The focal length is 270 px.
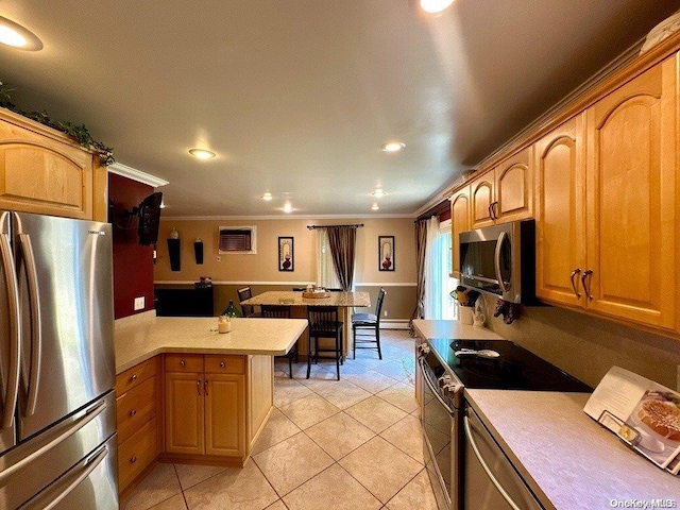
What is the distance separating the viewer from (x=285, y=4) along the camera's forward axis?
35.9 inches

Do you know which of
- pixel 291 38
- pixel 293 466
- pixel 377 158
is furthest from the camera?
pixel 377 158

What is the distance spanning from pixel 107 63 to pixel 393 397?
343 cm

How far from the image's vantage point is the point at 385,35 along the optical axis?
1.04 m

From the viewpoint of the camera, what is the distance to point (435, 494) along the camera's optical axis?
1.75 meters

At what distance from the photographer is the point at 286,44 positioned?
1088 millimetres

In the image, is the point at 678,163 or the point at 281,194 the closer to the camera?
the point at 678,163

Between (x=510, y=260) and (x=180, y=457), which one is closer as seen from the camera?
(x=510, y=260)

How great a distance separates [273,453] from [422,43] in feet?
9.12

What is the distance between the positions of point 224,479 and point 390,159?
281 centimetres

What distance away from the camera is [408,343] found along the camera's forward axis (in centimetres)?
497

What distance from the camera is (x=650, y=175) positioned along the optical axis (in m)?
0.82

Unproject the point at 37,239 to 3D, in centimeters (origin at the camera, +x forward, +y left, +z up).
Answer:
(116, 128, 7)

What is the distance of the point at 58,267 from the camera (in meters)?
1.25

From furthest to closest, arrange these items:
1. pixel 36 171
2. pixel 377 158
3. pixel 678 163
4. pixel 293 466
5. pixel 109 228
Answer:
1. pixel 377 158
2. pixel 293 466
3. pixel 109 228
4. pixel 36 171
5. pixel 678 163

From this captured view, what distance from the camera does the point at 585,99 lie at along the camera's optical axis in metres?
1.03

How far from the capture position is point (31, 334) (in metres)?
1.12

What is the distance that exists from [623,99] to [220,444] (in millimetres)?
2849

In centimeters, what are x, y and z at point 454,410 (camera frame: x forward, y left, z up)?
(138, -58, -79)

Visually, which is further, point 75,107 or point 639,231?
point 75,107

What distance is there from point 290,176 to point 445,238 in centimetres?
268

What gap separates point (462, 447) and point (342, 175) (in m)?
2.55

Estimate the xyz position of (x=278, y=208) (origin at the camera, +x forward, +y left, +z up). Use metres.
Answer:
(5.38, 1.20, 0.91)
